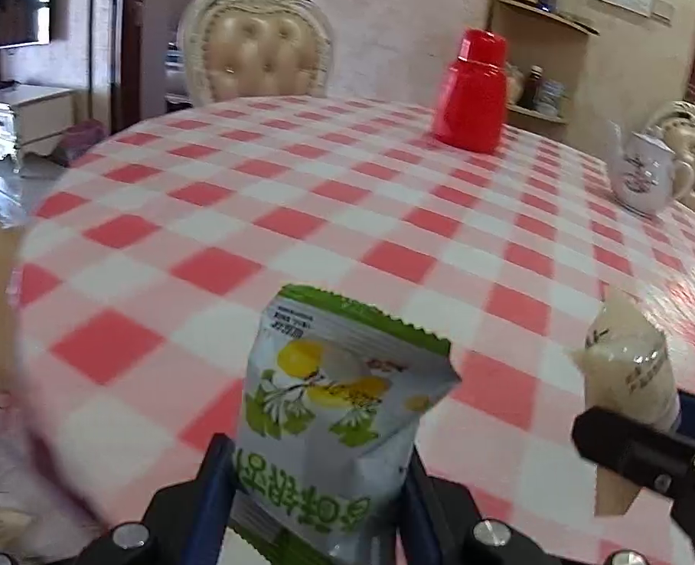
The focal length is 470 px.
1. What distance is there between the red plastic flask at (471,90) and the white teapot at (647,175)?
~361 millimetres
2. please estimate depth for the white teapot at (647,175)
~726 millimetres
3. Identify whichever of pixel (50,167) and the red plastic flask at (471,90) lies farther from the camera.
pixel (50,167)
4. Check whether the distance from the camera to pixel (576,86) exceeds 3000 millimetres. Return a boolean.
false
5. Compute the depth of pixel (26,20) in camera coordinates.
~2590 millimetres
